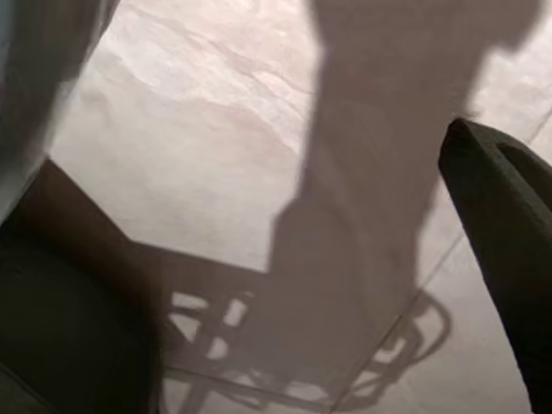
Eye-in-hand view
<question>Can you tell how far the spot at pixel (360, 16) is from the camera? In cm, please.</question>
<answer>47.9</answer>
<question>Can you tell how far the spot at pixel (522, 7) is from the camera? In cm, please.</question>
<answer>47.5</answer>
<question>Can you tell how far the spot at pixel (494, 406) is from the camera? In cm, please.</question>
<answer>75.5</answer>
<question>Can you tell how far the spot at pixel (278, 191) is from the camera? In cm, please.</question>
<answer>58.4</answer>
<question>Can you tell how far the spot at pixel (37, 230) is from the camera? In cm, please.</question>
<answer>62.0</answer>
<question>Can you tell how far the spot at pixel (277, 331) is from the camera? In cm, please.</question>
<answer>69.9</answer>
